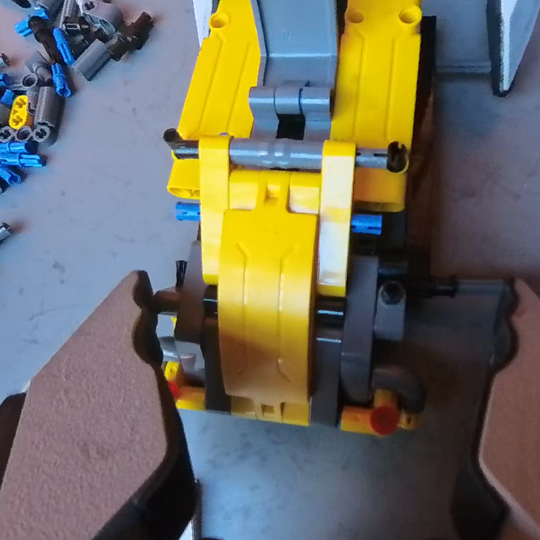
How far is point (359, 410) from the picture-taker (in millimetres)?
122

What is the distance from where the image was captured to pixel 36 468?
0.074 metres

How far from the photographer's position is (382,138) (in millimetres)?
129

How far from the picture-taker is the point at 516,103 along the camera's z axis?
15.8 centimetres

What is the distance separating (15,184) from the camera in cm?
20.0

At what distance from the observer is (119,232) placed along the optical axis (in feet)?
0.594

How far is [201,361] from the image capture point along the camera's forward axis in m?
0.127

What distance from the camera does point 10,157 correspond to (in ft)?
0.647
